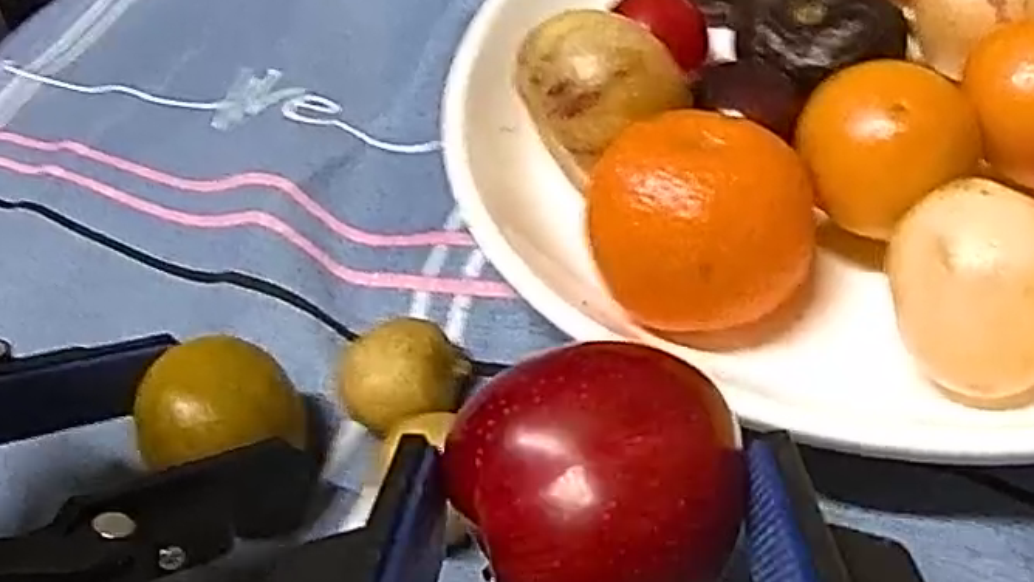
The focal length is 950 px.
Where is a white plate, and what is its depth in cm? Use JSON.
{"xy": [926, 438], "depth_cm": 13.5}
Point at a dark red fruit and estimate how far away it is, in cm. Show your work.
Location: (587, 483)
Edges: (482, 552), (732, 419)
Size in the image = sqrt((732 - 482)**2 + (552 - 419)**2) = 283 px
True size ~ 3.6 cm
Distance from the camera = focal length * true size / size in the image = 950 * 3.6 / 283 = 12.1 cm
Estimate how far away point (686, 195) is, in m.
0.174
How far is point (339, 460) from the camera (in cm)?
20.4
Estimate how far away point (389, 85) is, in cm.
31.7
